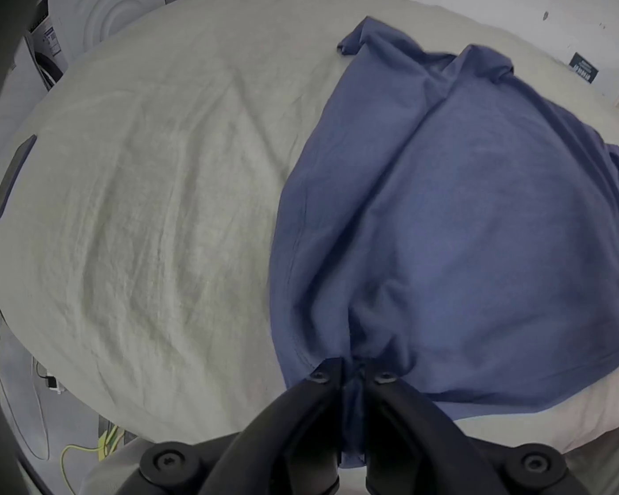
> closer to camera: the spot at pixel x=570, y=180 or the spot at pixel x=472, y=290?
spot at pixel x=472, y=290
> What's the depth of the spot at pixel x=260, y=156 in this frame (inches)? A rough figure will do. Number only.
7
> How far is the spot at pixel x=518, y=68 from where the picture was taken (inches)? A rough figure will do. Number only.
12
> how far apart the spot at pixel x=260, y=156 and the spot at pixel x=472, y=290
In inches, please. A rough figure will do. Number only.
7
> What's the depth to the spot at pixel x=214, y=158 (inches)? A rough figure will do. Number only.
7
